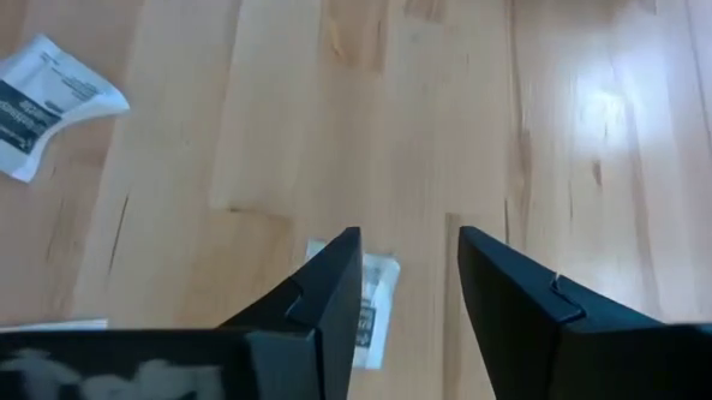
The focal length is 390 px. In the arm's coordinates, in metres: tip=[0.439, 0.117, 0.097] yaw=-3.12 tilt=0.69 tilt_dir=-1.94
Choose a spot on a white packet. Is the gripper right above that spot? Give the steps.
White packet: at (57, 94)
Where the gripper would land: (342, 268)
Gap right in the picture ≈ -0.135 m
Gap up in the picture ≈ 0.072 m
Picture right, in the arm's axes = (cos(yaw), sin(yaw)) = (cos(-3.12), sin(-3.12)) = (-1.000, -0.022)
Picture up, in the arm's axes = (-sin(yaw), cos(yaw)) = (0.022, -1.000)
Move = gap right · picture right + gap up · picture up = -0.135 · (-1.000, -0.022) + 0.072 · (0.022, -1.000) = (0.137, -0.069) m
New position = tip + move = (0.439, 0.117) + (0.137, -0.069) = (0.576, 0.048) m
Distance to move = √(0.137² + (-0.069)²) = 0.153 m
Lined up (within 0.02 m)? 0.153 ≥ 0.02, so no
